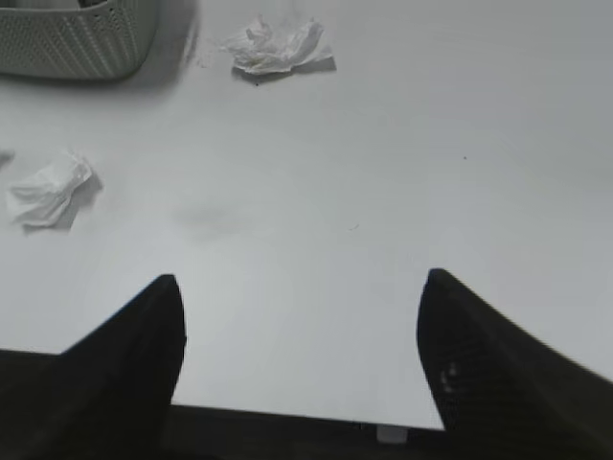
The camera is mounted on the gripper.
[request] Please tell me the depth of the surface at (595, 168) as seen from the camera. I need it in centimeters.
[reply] 39.9 centimeters
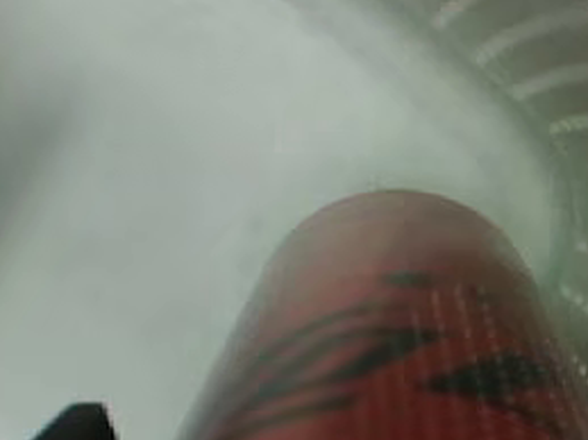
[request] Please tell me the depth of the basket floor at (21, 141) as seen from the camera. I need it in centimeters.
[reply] 28.4 centimeters
